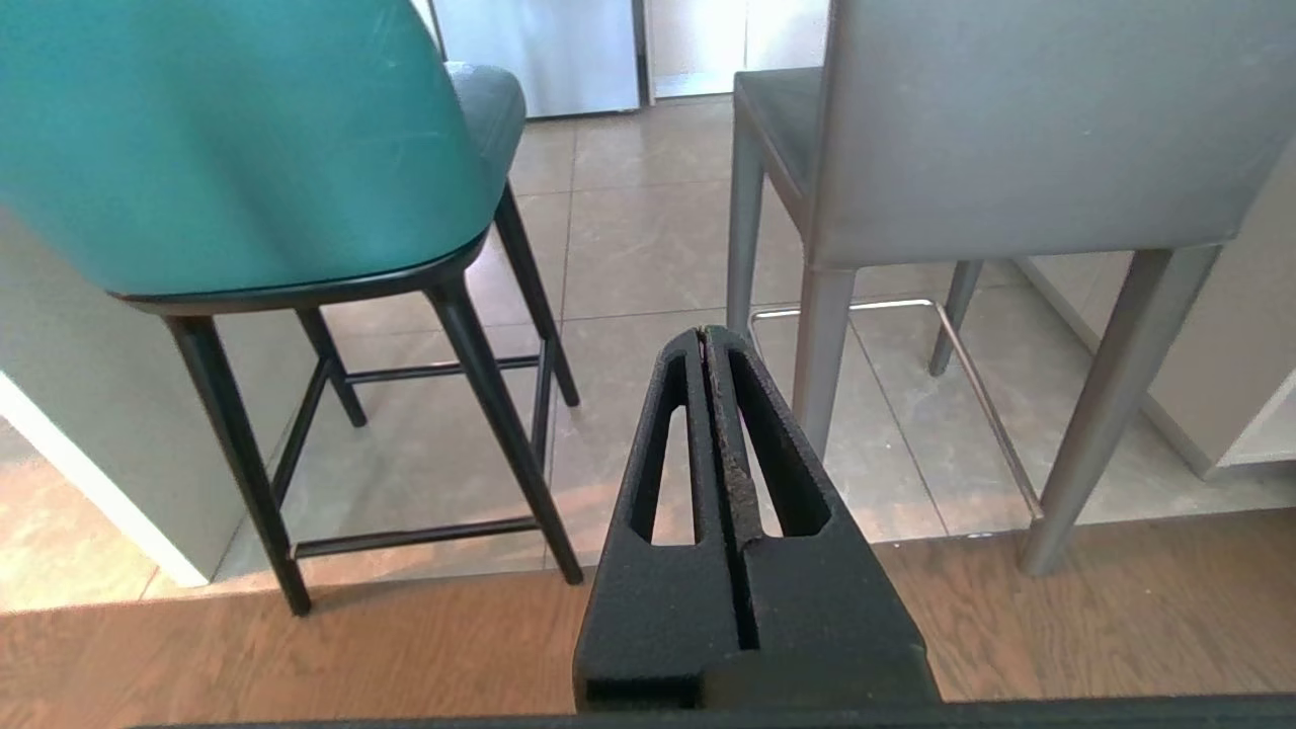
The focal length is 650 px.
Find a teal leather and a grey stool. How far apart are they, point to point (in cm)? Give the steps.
Teal leather: pixel (245, 150), depth ≈ 47.3 cm
Grey stool: pixel (1005, 128), depth ≈ 50.4 cm
Gap across the image ≈ 57.6 cm
Depth gap = 50.4 - 47.3 = 3.1 cm
Straight-line distance = √(gap across the image² + depth gap²) = √(57.6² + 3.1²) = 57.7 cm
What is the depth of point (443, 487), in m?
1.112
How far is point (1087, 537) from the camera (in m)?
0.978
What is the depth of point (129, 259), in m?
0.540
